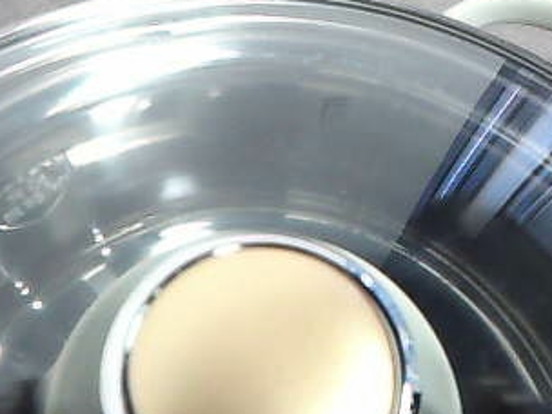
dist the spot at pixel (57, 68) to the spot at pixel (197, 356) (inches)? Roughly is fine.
5 in

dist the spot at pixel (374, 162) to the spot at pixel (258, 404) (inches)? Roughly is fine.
5 in

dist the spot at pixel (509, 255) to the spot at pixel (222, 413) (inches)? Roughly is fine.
5 in

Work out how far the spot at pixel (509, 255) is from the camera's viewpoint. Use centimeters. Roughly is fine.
22 cm

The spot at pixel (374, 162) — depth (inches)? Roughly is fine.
9 in

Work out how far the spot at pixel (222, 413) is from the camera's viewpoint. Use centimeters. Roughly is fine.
12 cm

